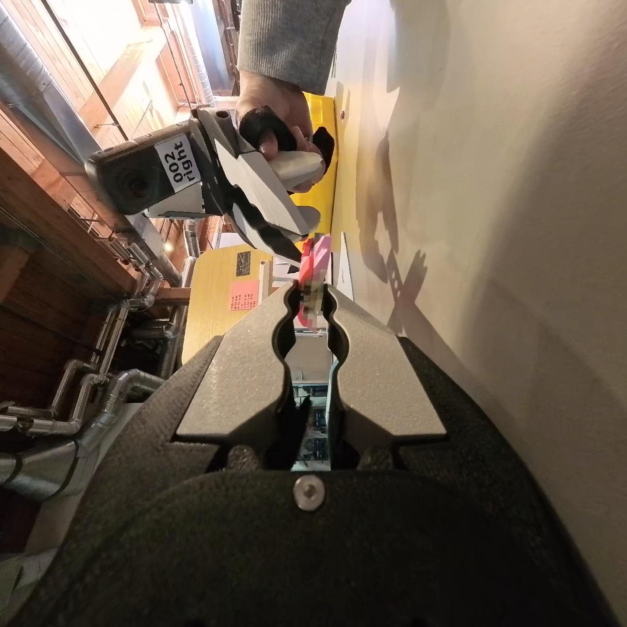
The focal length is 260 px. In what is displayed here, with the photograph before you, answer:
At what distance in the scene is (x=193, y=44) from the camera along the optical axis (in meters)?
4.505

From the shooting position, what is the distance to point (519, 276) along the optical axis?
0.212ft

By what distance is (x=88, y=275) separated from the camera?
2.806 meters

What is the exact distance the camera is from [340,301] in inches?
4.57

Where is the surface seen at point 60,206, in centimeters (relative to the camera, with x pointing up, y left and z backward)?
(92.8, 218.5, -227.6)

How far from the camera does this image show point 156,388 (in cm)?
304.6

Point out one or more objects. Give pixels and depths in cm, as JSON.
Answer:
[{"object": "model", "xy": [313, 268], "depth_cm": 12.0}]

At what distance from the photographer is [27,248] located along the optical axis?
2255 mm

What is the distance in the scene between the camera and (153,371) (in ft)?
12.166

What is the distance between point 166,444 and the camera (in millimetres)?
62

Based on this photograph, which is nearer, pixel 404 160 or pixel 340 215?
pixel 404 160

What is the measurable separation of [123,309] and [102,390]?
881 millimetres

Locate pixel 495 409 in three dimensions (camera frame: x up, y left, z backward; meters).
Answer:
(-0.027, -0.050, -0.072)

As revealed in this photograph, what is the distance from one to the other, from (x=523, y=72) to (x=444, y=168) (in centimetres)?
3.7

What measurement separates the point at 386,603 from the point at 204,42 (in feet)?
23.635

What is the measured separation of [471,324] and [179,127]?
0.883ft

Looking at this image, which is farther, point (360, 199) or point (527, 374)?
point (360, 199)

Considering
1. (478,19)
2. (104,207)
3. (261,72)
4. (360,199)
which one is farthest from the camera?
(104,207)
